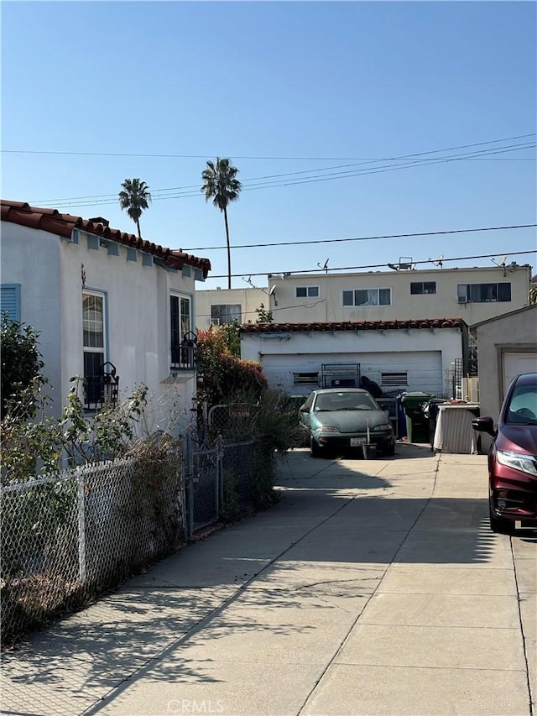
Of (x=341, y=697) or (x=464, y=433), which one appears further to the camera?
(x=464, y=433)

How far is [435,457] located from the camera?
62.4ft

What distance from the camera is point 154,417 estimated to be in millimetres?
10102

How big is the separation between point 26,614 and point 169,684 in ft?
4.74

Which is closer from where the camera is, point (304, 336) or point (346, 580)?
point (346, 580)

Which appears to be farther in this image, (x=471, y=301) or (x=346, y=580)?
(x=471, y=301)

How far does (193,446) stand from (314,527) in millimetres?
1699

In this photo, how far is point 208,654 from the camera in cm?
530

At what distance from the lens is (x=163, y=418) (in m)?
12.8

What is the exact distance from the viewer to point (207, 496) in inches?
398

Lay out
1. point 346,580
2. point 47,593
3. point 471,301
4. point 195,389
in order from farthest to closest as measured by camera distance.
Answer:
point 471,301 → point 195,389 → point 346,580 → point 47,593

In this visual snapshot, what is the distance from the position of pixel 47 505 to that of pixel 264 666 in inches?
85.1

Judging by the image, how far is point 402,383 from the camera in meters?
26.4

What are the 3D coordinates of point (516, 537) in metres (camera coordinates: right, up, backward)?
(2.62, -1.90, -9.07)

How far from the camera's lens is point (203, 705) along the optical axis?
14.8 feet

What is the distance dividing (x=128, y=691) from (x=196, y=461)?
5120mm

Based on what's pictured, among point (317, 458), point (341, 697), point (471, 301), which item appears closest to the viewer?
point (341, 697)

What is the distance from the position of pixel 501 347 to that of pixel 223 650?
47.8 ft

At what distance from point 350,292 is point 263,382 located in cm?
1728

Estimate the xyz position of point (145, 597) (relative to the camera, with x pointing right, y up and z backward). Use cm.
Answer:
(-97, -189, -679)

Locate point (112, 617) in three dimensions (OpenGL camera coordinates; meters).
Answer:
(-1.13, -1.88, -6.20)

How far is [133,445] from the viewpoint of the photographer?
816cm

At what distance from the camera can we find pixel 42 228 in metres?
10.5
